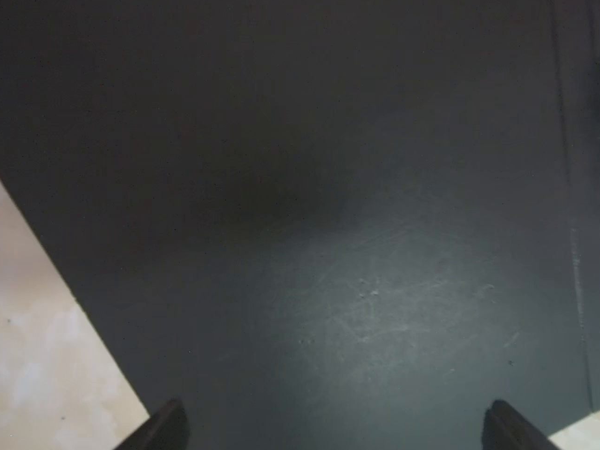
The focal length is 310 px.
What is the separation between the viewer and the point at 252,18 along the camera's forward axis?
12.6 cm

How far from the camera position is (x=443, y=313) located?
0.515ft

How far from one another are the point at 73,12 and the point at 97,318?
0.362 ft

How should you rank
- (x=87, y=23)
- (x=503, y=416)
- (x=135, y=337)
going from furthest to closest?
1. (x=135, y=337)
2. (x=87, y=23)
3. (x=503, y=416)

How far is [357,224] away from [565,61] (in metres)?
0.12

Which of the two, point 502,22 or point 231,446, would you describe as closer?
point 502,22

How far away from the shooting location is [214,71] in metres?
0.13

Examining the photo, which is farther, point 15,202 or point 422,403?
point 422,403

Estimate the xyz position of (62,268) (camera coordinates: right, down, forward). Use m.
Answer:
(-0.096, 0.017, 0.139)

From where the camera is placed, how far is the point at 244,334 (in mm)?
151

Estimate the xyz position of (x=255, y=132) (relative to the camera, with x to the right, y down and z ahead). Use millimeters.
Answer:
(-18, -35, 134)

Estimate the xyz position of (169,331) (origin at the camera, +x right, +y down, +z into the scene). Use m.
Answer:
(-0.058, 0.046, 0.148)

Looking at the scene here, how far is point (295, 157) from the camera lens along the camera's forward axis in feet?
0.45

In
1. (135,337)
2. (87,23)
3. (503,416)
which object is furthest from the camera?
(135,337)

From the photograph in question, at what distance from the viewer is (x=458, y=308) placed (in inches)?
6.18

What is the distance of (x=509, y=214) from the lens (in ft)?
0.49

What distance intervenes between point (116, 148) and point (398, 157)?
11.6cm

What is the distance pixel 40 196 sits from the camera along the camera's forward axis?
134 mm

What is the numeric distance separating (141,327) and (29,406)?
60mm

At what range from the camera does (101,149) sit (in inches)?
5.18

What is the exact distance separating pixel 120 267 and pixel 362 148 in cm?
11.4

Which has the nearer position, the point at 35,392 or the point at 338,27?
the point at 338,27

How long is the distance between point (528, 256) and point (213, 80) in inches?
6.76
